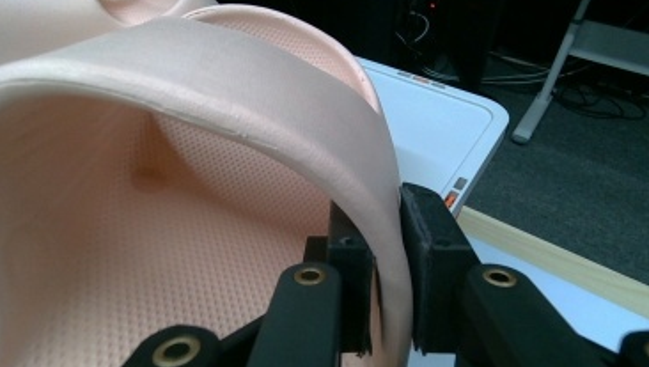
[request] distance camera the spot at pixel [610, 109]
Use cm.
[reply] About 173.0 cm from the camera.
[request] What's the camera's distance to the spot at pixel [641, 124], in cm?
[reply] That's 163.7 cm.
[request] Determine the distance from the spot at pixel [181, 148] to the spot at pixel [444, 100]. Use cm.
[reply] Roughly 16.7 cm.
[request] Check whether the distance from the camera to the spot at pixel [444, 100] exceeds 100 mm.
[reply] Yes
